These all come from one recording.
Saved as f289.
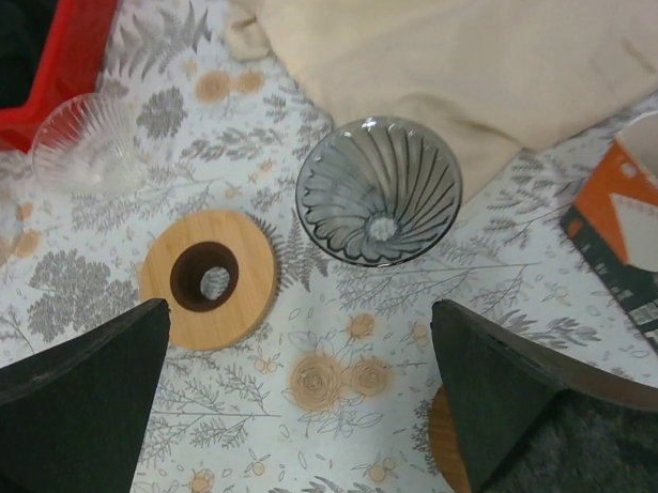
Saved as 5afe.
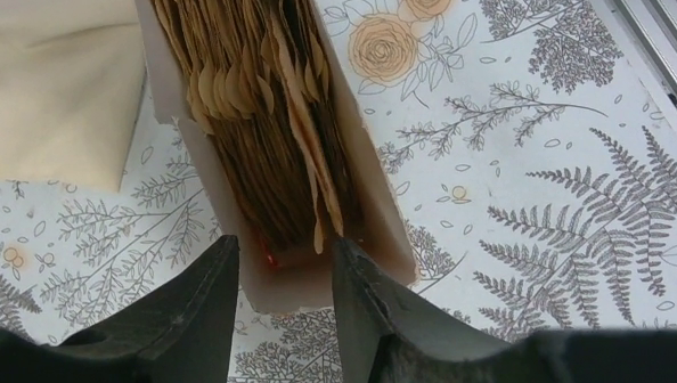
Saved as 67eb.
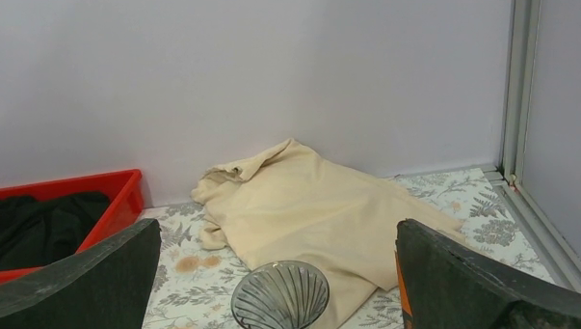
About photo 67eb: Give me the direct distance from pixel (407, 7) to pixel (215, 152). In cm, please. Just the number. 42.0
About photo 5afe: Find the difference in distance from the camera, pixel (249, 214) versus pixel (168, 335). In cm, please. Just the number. 10.4
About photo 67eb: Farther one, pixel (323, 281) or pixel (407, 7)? pixel (407, 7)
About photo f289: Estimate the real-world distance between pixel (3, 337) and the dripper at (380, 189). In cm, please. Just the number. 38.1
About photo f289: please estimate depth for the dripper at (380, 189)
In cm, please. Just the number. 36.6
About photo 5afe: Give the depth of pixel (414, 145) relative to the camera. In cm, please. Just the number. 28.6
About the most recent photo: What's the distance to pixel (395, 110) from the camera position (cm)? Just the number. 74.3
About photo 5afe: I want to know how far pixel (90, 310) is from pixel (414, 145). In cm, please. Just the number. 21.4
